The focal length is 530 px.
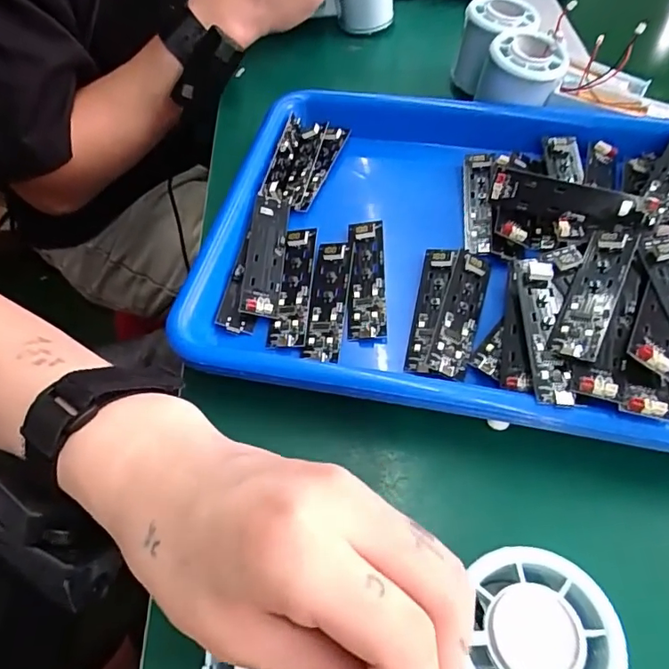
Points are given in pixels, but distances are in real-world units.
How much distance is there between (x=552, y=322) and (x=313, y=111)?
0.248 m

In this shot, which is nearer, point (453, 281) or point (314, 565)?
point (314, 565)

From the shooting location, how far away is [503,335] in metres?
0.298

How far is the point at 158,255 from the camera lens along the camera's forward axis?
0.619 metres

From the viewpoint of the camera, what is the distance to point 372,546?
15.5cm

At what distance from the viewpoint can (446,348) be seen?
0.292 m

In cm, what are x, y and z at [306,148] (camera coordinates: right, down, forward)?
(-2.2, -14.3, 40.7)

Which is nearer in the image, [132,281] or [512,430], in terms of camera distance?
[512,430]

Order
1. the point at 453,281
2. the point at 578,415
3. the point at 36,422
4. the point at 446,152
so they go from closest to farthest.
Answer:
1. the point at 36,422
2. the point at 578,415
3. the point at 453,281
4. the point at 446,152

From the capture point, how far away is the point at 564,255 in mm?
301

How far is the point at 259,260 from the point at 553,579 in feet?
0.768

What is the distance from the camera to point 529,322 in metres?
0.279

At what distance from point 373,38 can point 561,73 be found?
21.2 cm

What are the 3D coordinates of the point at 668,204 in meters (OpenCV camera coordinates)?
(0.215, -0.084, 0.341)

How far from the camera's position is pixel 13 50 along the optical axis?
1.294ft

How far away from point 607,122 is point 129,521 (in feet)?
1.283

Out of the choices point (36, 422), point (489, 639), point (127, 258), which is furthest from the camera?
point (127, 258)

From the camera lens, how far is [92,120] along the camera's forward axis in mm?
484

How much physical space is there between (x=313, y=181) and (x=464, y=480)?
0.229 m

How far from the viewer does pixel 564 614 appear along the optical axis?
183 millimetres

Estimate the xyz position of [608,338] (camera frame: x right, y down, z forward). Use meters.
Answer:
(0.136, 0.002, 0.263)

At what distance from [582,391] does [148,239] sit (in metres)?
0.514

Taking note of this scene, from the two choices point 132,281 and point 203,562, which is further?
point 132,281
